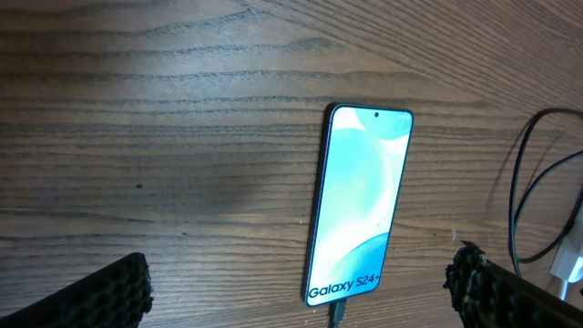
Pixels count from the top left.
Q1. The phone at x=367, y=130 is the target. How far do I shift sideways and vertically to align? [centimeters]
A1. 5.3cm to the right / 0.3cm up

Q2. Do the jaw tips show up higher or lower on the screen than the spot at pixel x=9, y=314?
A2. higher

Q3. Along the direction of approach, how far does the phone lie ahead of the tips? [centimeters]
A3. about 12.4cm

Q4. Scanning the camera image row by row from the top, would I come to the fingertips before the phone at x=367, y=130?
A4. no

